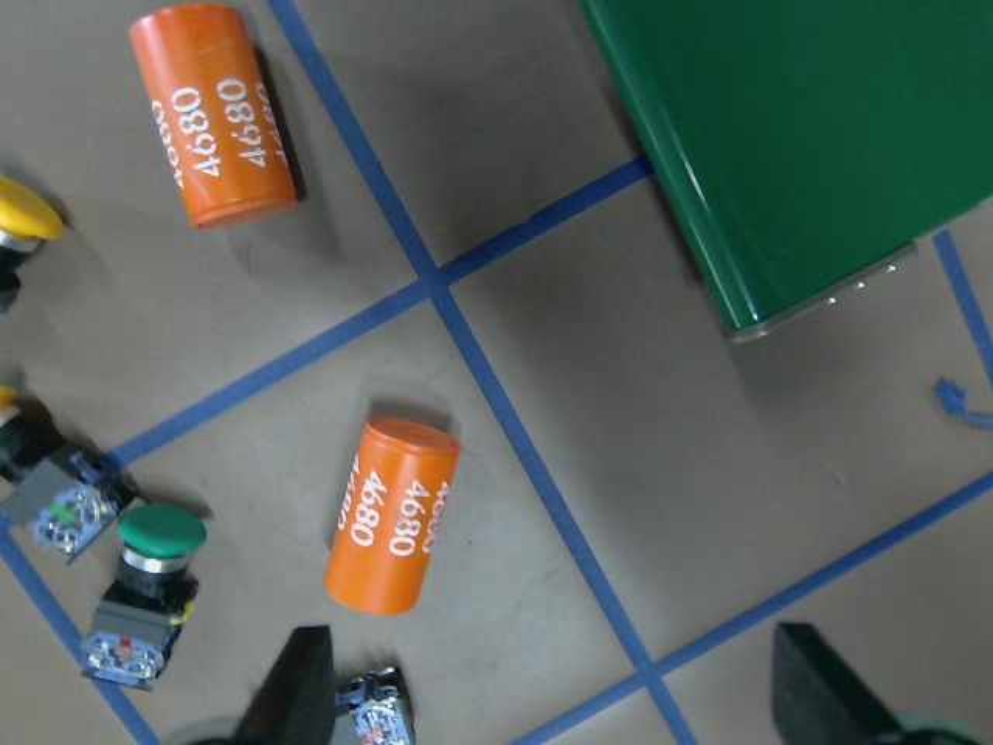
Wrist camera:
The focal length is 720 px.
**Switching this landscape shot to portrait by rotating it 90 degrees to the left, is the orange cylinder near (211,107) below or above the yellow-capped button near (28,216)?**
above

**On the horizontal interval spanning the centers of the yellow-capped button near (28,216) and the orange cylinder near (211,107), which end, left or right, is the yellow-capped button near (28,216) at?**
left

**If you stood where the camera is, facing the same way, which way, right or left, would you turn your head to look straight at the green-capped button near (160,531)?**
left

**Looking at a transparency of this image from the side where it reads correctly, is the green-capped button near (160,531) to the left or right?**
left

